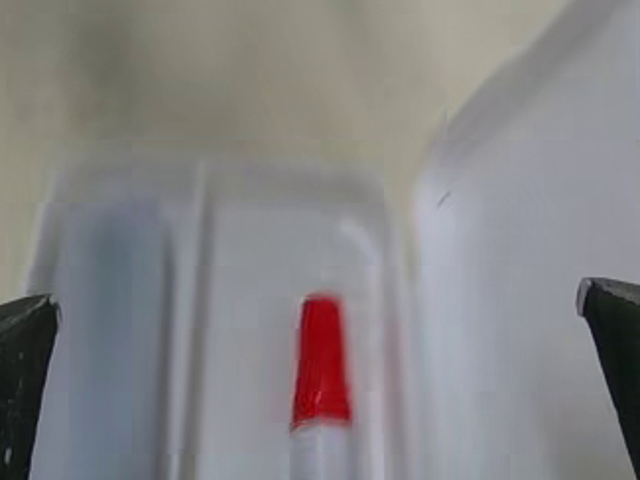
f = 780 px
Along the camera's viewing axis, the red marker at pixel 318,429 is 176 millimetres out.
Between point 325,6 and point 300,355, the one closer to the camera is point 300,355.
Depth comparison of point 343,376 and point 321,54: the farther is point 321,54.
The estimated distance from the red marker at pixel 318,429 to point 343,376 is 14 millimetres.
The z-distance from the camera to point 262,392 is 180 millimetres.
